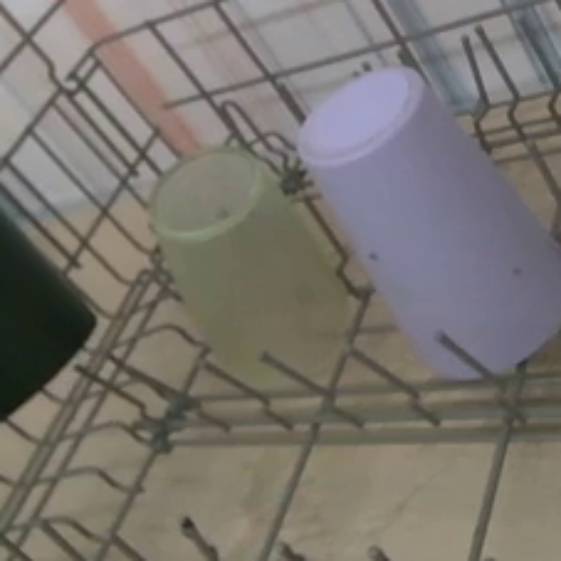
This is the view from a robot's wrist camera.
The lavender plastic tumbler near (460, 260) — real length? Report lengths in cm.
roughly 14.5 centimeters
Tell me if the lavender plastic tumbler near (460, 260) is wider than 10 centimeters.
no
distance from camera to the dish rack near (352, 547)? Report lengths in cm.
roughly 46.3 centimeters
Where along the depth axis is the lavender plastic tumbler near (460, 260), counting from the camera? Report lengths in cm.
roughly 40.6 centimeters
